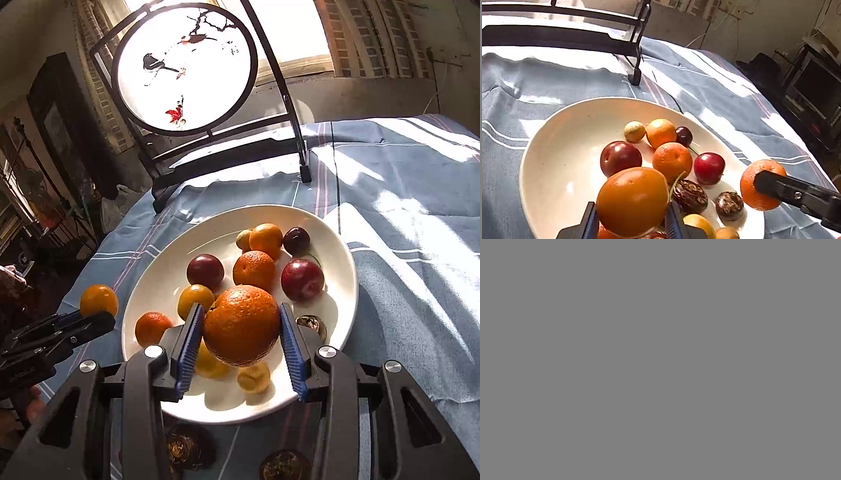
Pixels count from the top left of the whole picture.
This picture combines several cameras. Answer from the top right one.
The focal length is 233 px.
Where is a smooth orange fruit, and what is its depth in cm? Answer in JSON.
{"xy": [631, 197], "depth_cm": 10.3}
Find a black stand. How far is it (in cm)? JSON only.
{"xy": [547, 36], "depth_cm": 36.7}
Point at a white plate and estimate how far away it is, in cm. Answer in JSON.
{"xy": [555, 153], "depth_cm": 22.4}
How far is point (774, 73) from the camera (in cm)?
111.3
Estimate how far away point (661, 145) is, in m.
0.251
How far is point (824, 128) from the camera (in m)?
0.961
